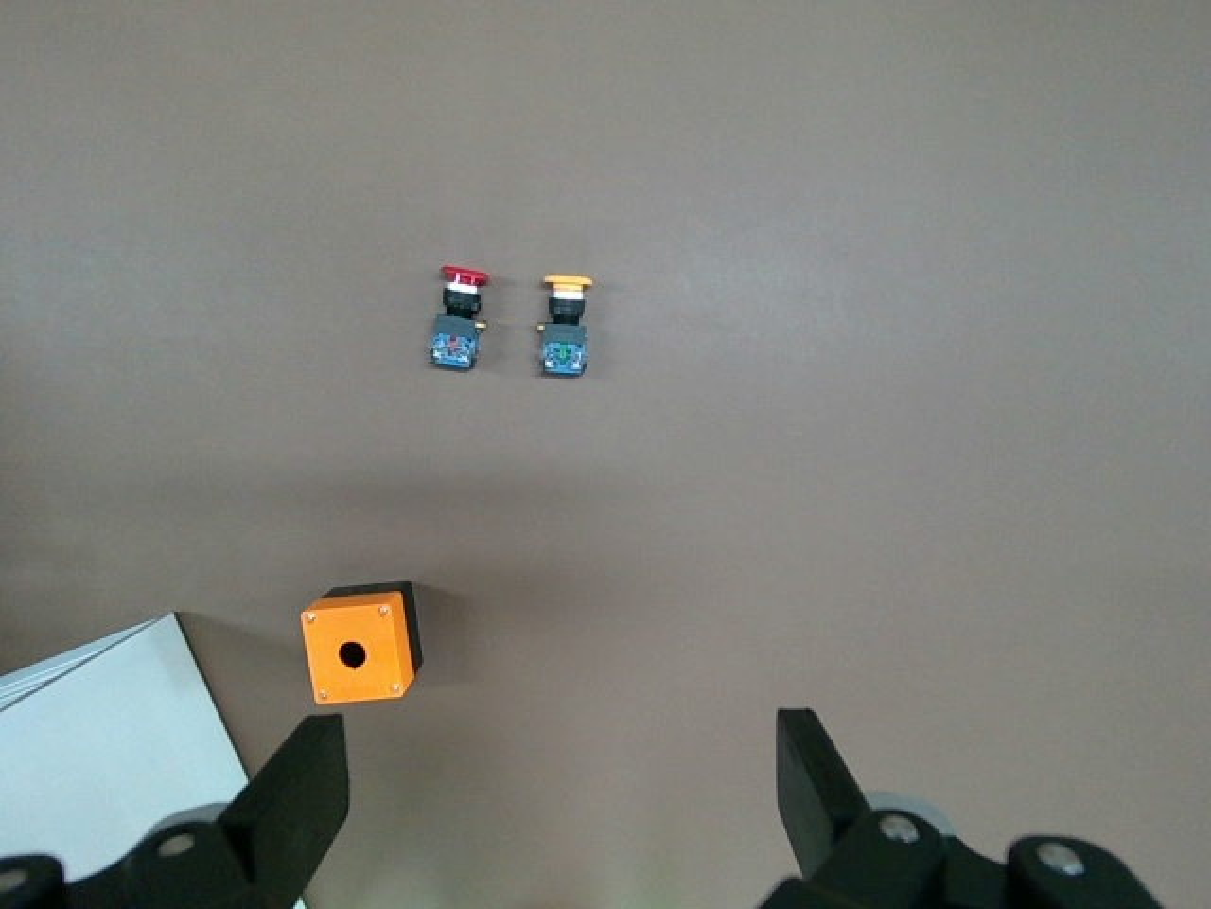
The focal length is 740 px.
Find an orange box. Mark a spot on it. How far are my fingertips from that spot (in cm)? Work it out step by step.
Where the fingertips would meet: pixel (561, 724), depth ≈ 16.4 cm
Orange box: pixel (360, 629), depth ≈ 56.8 cm
Forward = object depth − fingertip depth = 56.8 − 16.4 = 40.4 cm
Right of the fingertips ≈ -18.3 cm
Down from the fingertips ≈ 7.4 cm
Total distance = √(forward² + right² + down²) = √(40.4² + (-18.3)² + 7.4²) = 45.0 cm
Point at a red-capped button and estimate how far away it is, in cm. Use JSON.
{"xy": [460, 275], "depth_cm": 56.8}
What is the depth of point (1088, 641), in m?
0.630
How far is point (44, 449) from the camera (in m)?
0.616
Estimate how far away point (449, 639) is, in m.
0.635
